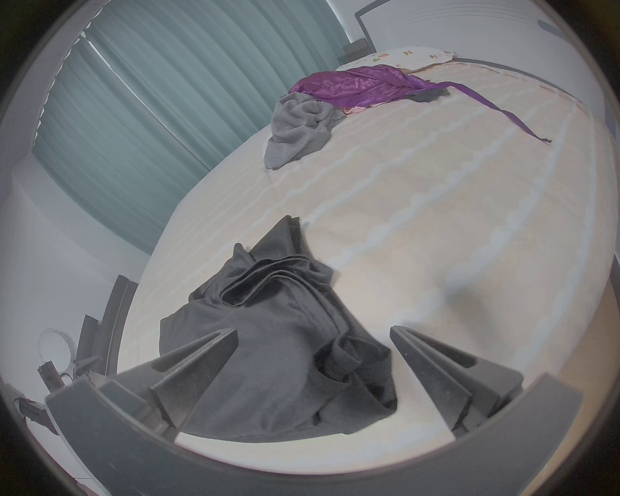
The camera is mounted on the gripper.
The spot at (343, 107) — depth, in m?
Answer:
approximately 0.350 metres
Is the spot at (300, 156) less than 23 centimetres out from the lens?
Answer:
no
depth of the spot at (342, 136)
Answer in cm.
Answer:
approximately 29.9 centimetres
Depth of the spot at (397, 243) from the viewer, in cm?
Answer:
approximately 13.8 centimetres
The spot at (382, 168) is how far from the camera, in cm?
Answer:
approximately 19.4 centimetres
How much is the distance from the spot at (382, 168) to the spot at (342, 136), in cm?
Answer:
approximately 16.6 centimetres
